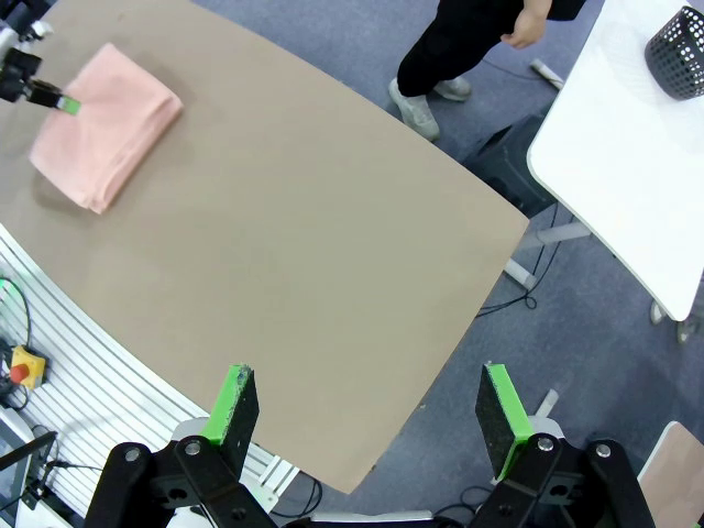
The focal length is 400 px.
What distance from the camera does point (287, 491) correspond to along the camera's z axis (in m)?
1.437

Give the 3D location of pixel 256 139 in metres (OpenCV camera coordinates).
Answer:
(-0.166, -0.226, 0.647)

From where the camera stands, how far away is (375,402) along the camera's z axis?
0.647 m

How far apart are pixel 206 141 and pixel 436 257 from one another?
0.446m

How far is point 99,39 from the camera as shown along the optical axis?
2.040 ft

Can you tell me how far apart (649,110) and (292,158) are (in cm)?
88.9

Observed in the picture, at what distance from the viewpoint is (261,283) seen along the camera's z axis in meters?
0.637

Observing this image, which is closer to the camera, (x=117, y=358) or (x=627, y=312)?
(x=117, y=358)

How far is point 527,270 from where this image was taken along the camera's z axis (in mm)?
1635

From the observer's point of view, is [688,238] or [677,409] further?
[677,409]

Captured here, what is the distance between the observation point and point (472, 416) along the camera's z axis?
1.593m

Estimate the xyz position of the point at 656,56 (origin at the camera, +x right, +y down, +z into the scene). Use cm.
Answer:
(82.3, -58.3, 74.1)

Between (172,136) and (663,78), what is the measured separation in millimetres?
1205

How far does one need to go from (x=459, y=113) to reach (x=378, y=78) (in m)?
0.389

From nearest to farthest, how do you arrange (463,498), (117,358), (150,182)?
(150,182) → (117,358) → (463,498)

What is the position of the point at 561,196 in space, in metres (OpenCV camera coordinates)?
(0.413, -0.148, 0.710)

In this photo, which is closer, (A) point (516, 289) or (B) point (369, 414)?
(B) point (369, 414)

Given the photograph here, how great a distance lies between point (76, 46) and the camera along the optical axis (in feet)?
2.020

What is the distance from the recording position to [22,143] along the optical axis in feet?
1.959

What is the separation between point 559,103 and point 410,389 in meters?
0.656

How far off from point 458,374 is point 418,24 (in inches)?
62.91

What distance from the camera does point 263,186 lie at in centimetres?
64.5

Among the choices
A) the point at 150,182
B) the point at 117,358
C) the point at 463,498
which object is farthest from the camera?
the point at 463,498
